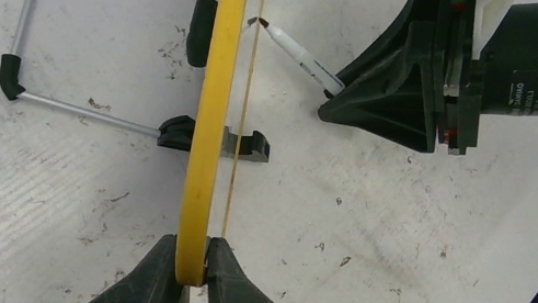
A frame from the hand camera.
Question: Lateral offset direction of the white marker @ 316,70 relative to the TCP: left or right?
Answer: Right.

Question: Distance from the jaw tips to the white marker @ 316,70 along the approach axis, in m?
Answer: 0.176 metres.

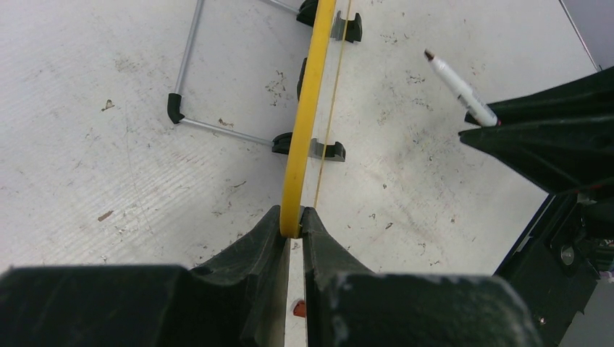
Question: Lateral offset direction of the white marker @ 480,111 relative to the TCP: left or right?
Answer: Right.

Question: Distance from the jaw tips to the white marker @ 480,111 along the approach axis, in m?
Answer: 0.089 metres.

